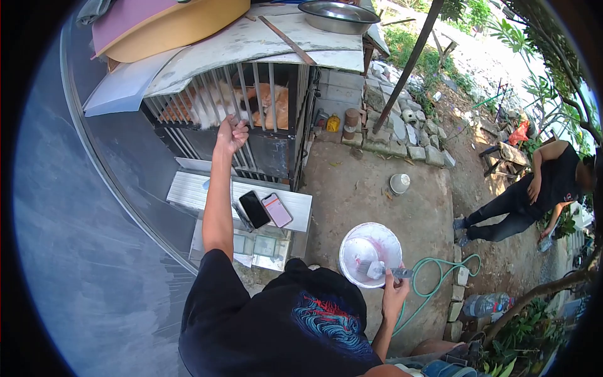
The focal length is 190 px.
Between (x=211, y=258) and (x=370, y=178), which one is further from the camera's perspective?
(x=370, y=178)

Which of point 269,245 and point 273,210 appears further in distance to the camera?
point 269,245

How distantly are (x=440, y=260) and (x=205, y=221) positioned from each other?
183.8 cm

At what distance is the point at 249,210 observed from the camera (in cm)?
118.2

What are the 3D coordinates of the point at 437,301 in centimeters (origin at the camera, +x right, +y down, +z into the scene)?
(114.0, 99.1, 126.3)

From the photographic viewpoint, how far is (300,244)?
135.8 centimetres

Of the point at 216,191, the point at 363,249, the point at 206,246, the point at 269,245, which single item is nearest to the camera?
the point at 206,246

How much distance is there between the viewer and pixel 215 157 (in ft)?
1.425

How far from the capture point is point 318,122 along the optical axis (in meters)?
1.681

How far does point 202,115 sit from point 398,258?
70.8 cm

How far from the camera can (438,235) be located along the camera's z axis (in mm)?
1485

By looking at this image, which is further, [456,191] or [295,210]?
[456,191]

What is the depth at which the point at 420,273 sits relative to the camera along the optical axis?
53.41 inches

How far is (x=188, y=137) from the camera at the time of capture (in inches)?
25.38

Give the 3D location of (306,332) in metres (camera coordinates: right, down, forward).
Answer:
(-0.007, 0.205, 0.228)

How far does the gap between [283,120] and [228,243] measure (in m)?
0.361

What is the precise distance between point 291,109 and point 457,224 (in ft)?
6.228

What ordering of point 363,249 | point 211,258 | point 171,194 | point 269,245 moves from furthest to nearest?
point 269,245 → point 171,194 → point 363,249 → point 211,258

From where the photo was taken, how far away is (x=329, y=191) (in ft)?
5.293

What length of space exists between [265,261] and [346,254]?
622mm

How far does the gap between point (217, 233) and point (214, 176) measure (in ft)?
0.451

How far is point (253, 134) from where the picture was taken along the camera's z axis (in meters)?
0.572

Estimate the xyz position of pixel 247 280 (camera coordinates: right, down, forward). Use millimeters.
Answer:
(-478, 672, 1292)
